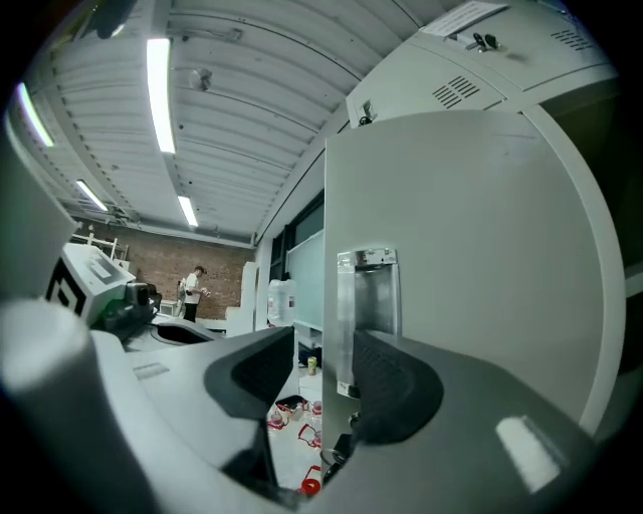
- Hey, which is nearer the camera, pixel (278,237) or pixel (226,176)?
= pixel (226,176)
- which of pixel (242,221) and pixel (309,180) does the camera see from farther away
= pixel (242,221)
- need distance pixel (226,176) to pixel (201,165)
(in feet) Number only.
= 1.4
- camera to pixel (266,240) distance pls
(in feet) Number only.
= 12.0
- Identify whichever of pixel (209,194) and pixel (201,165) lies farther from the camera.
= pixel (209,194)
